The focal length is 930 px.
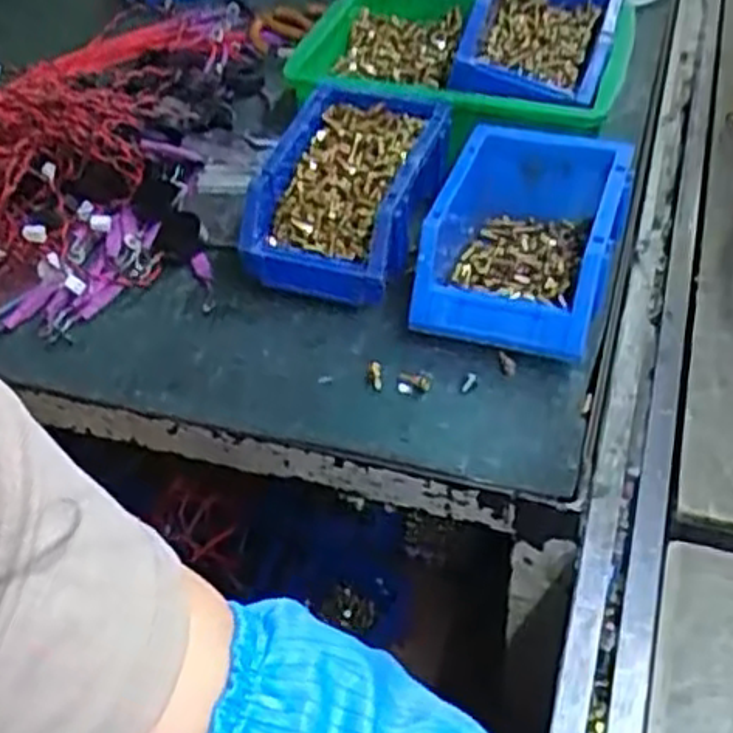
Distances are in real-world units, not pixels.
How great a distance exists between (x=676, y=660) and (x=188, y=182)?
475mm

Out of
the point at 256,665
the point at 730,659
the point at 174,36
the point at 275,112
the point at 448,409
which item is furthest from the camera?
the point at 174,36

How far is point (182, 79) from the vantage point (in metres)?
0.824

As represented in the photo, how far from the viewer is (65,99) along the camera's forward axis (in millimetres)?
719

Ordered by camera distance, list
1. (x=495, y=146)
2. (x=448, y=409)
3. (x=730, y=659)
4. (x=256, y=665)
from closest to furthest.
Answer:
(x=256, y=665), (x=730, y=659), (x=448, y=409), (x=495, y=146)

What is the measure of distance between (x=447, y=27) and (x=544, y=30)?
83mm

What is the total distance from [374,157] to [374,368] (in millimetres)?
158

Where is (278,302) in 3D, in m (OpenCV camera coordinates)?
(-0.060, -0.043, 0.628)

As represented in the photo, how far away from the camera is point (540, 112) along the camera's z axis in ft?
2.119

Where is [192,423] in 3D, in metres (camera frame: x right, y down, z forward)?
(-0.104, 0.034, 0.555)

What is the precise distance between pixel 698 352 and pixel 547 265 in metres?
0.112

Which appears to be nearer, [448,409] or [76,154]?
[448,409]

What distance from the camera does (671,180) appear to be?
76.2cm

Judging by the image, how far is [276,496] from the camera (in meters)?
0.952

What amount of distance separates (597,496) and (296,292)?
0.768 ft

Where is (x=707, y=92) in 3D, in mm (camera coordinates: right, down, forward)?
(297, -239, 807)

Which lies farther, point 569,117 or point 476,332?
point 569,117

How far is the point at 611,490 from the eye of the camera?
0.534 m

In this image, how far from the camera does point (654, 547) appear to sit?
0.513 meters

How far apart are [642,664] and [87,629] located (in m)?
0.304

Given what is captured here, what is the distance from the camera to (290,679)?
0.286 meters

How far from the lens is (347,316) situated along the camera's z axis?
0.609 meters

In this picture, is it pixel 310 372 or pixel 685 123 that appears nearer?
pixel 310 372
